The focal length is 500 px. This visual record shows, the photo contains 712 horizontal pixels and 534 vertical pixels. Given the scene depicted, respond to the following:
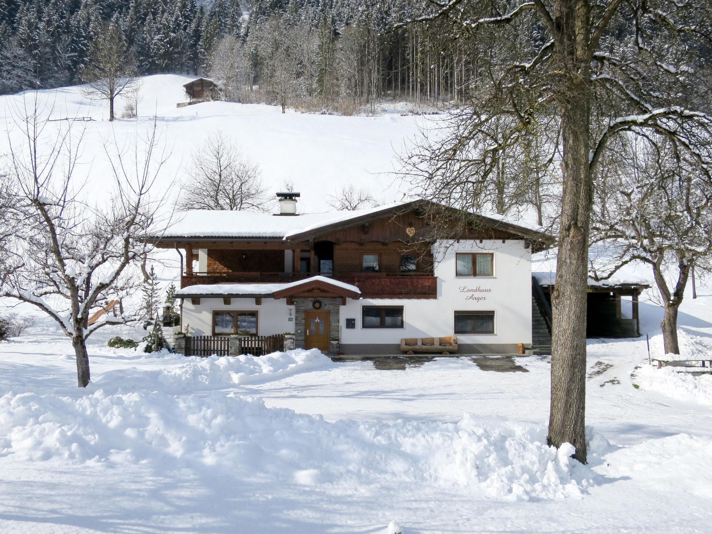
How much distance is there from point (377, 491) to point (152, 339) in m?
18.6

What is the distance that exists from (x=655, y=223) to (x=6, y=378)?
73.7 feet

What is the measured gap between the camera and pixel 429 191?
39.8 ft

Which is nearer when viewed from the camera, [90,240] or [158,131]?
[90,240]

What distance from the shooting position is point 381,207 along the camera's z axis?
24203 mm

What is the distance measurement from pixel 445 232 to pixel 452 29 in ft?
11.9

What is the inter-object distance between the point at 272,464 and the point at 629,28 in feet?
30.2

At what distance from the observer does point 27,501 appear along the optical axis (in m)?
5.35

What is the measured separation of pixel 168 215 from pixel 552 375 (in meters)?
39.5

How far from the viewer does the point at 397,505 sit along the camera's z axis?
19.7ft

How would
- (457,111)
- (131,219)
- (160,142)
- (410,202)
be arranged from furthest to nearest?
(160,142), (410,202), (131,219), (457,111)

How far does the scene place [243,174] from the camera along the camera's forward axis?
46.0 meters

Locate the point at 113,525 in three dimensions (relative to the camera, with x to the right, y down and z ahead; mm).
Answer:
(-2430, 2587, 5023)

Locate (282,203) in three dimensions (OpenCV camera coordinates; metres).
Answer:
(-4.26, -3.69, 29.20)

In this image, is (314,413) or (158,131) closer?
(314,413)

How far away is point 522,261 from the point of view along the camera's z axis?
24531mm

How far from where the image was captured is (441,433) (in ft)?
24.8

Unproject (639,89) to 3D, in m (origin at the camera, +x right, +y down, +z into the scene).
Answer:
(4.60, -2.88, 8.15)

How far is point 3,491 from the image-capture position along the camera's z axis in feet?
18.0

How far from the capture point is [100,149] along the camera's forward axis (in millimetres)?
62719

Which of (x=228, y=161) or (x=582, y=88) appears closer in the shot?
(x=582, y=88)

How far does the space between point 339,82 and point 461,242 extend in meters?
62.2

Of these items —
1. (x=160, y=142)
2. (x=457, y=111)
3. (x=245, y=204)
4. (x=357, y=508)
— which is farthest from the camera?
(x=160, y=142)
